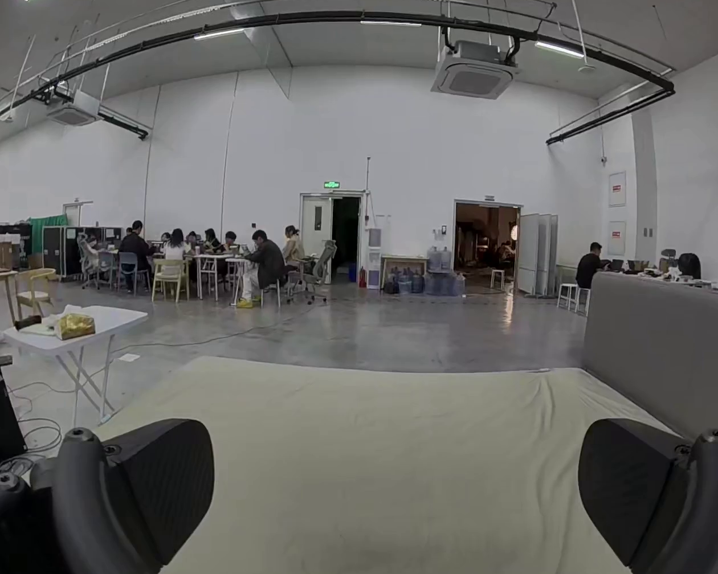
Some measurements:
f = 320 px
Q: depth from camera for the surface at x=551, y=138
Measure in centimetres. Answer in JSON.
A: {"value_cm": 631.7}
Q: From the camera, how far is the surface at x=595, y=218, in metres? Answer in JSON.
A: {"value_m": 6.713}
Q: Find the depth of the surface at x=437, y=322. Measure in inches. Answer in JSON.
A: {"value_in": 176.0}
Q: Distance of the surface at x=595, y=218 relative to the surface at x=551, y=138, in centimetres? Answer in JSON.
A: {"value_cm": 240.2}
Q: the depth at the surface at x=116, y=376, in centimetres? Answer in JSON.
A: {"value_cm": 210.4}
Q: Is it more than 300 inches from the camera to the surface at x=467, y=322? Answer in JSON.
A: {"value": false}
